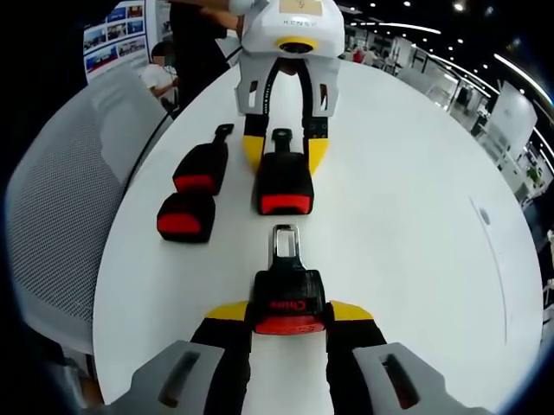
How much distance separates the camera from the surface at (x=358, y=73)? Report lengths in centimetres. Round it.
Measured from the camera, the surface at (x=358, y=73) is 69cm away.
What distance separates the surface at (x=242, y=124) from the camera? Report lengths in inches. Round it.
The surface at (x=242, y=124) appears at a camera distance of 11in.
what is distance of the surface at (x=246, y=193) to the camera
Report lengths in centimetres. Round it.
The surface at (x=246, y=193) is at a depth of 19cm.
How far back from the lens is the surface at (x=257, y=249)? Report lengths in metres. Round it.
Looking through the camera, the surface at (x=257, y=249) is about 0.16m away.
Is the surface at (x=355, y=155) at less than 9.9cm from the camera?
no
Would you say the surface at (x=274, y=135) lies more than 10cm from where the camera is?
yes
